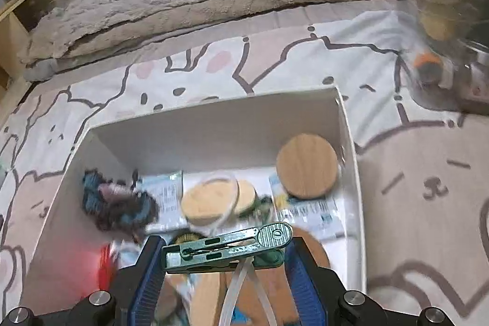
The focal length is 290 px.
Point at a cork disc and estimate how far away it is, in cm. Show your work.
Pixel: (308, 159)
Endpoints: (307, 134), (307, 198)
Apparent span = 198 - 134 = 64 px
Actual span ≈ 6.8 cm
Depth = focal length · actual span / apparent span = 290 · 6.8 / 64 = 30.8 cm
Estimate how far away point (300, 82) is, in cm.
41.7
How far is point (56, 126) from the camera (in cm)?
58.1
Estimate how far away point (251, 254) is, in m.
0.11
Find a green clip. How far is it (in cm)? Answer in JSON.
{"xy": [218, 253], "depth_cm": 11.3}
